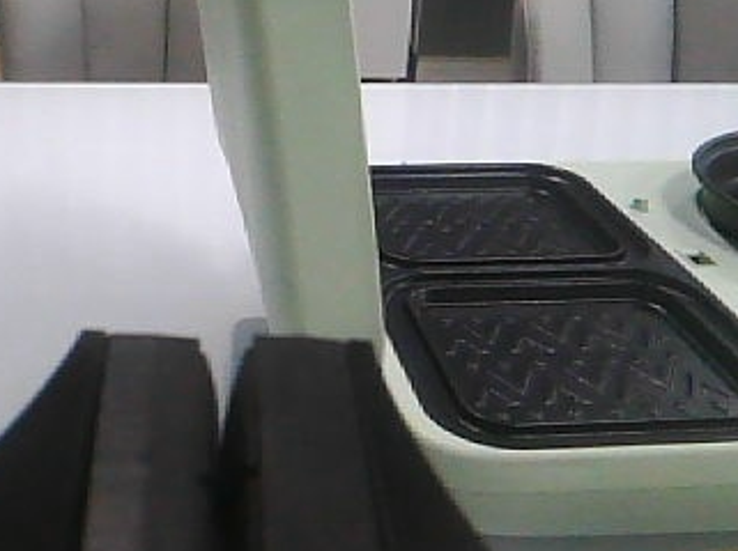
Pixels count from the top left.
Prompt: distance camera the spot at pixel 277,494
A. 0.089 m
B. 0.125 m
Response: A

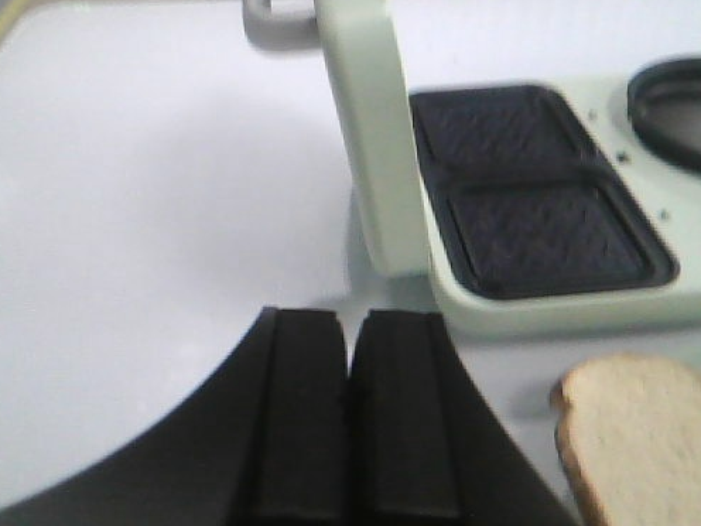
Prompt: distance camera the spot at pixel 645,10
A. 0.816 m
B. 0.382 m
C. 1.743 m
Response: A

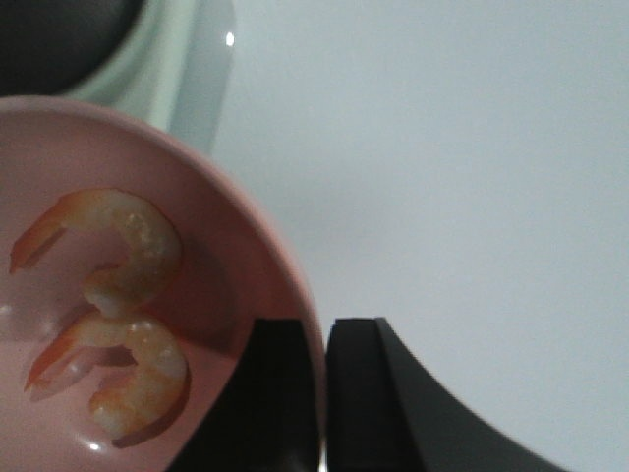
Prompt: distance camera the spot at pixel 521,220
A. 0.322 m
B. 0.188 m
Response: A

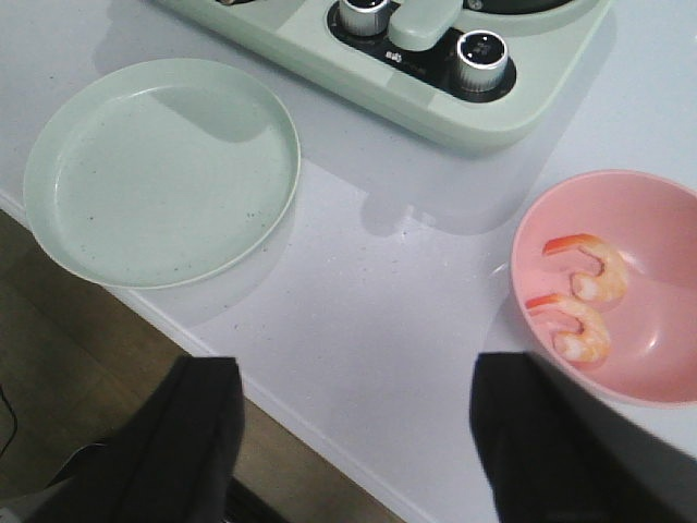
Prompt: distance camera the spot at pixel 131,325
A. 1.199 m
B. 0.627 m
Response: A

